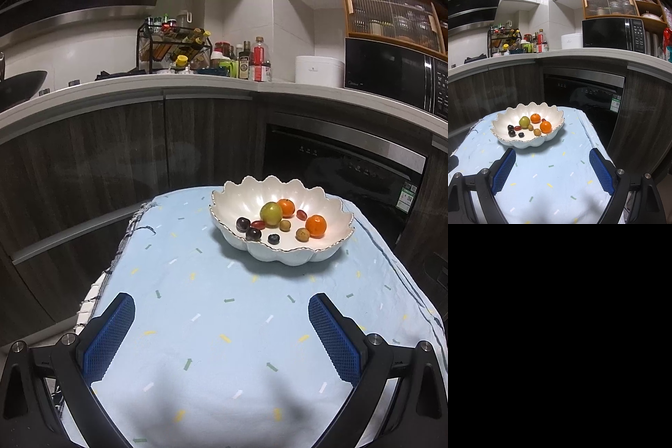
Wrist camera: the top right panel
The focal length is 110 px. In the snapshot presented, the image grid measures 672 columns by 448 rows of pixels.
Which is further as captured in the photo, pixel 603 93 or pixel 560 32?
pixel 560 32

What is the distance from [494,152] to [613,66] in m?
0.588

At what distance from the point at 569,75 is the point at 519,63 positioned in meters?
0.363

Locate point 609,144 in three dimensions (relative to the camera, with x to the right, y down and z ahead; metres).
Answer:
(0.284, 0.177, 0.551)

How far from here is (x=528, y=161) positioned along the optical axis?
0.933ft

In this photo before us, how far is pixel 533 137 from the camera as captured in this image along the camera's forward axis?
0.380m

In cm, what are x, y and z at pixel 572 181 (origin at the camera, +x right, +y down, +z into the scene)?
(3.4, 17.0, 22.8)

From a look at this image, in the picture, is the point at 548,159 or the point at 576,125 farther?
the point at 576,125

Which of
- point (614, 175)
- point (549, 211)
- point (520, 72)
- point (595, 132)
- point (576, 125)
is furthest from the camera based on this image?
point (520, 72)

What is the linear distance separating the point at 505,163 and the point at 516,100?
740 millimetres

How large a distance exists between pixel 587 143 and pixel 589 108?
0.283 meters

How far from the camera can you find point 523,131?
1.352 feet

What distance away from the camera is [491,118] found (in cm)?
50.9

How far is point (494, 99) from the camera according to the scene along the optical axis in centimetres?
62.7

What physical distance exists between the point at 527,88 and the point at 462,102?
48.8 cm

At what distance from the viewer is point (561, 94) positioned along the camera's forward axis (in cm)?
72.5

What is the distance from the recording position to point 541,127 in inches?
15.55

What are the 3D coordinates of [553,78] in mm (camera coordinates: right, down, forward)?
(-41, -231, 729)

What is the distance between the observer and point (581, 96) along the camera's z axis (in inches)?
24.02

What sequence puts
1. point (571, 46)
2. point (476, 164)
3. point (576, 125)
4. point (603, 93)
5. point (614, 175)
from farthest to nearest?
point (571, 46) → point (603, 93) → point (576, 125) → point (476, 164) → point (614, 175)

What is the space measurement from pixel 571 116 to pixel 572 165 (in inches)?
10.95

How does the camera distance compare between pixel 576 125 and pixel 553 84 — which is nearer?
pixel 576 125

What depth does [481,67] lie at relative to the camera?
490mm
